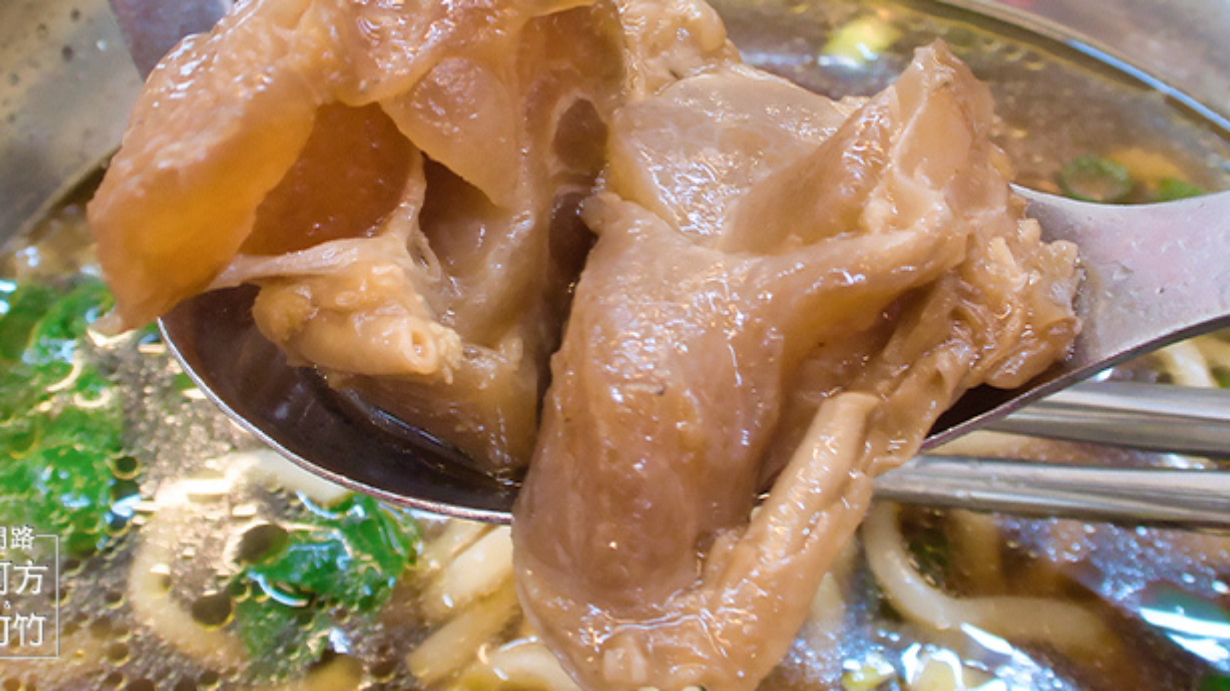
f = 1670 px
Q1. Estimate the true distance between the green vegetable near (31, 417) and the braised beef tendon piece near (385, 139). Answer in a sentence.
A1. The direct distance between the green vegetable near (31, 417) and the braised beef tendon piece near (385, 139) works out to 2.9 inches.

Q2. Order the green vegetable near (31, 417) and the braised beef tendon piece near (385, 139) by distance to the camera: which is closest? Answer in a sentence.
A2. In this photo, of the green vegetable near (31, 417) and the braised beef tendon piece near (385, 139), the one closer to the camera is the braised beef tendon piece.

